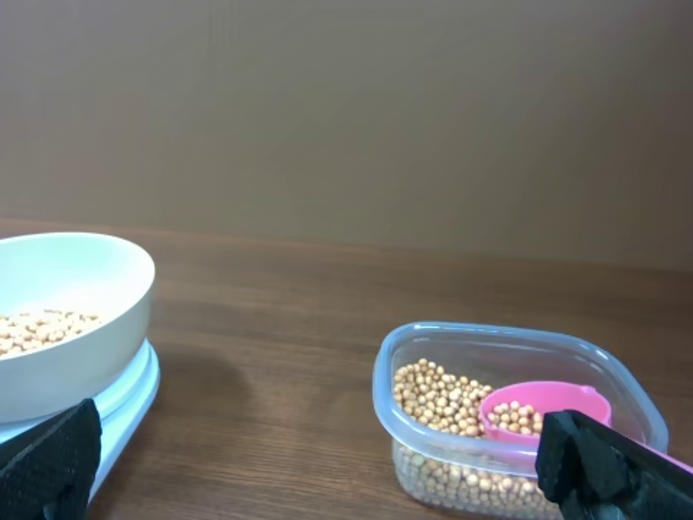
Question: closest to cam between the surface at 83,344 and the surface at 677,267?
A. the surface at 83,344
B. the surface at 677,267
Answer: A.

Question: How far into the scene is the surface at 179,237, counting from the camera?
A. 19.7 centimetres
B. 35.0 centimetres
C. 62.2 centimetres
Answer: C.

Question: At what distance from the camera does the surface at 633,101 appear?
A. 31.9 centimetres
B. 54.0 centimetres
Answer: B.

Question: Find the real distance, not the image one, between the surface at 83,344 and the surface at 422,41.
A. 46.0 centimetres
B. 27.1 centimetres
Answer: A.

